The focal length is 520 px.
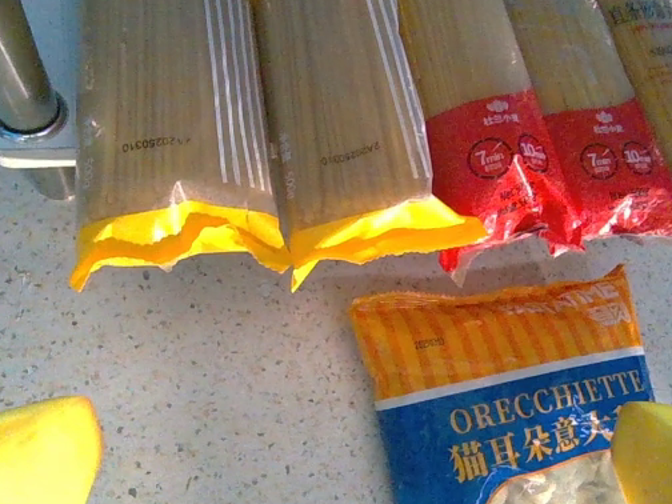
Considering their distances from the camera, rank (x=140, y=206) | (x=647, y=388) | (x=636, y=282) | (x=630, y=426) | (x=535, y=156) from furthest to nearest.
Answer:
(x=636, y=282) > (x=647, y=388) > (x=535, y=156) > (x=140, y=206) > (x=630, y=426)

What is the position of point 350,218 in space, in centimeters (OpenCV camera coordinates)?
(0.6, -1.4, 21.5)

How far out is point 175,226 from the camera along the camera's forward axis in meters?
0.20

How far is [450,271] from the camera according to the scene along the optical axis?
250 mm

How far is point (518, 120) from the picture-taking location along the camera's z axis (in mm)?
248

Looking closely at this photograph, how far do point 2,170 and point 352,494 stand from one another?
252 millimetres

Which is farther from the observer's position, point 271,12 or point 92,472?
point 271,12

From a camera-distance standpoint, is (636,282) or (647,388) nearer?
(647,388)

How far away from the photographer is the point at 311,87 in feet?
0.78

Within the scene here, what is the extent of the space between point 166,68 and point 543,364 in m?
0.23

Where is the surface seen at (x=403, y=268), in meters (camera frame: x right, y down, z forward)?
(0.042, 0.010, 0.325)

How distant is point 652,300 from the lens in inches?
14.63

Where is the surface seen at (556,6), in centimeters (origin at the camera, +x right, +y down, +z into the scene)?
(13.4, -15.0, 30.6)

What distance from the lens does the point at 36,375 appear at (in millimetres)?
249

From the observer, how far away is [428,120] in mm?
256

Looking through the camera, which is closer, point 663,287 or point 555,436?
point 555,436

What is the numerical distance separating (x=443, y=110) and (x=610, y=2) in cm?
18.3

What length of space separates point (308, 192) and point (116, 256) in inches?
3.16

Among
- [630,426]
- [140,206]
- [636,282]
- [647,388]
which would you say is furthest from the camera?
[636,282]

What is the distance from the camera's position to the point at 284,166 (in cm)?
22.8

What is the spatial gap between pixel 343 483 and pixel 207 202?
0.16 metres

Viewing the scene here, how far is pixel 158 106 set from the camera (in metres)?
0.21

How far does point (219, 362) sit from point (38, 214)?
123mm
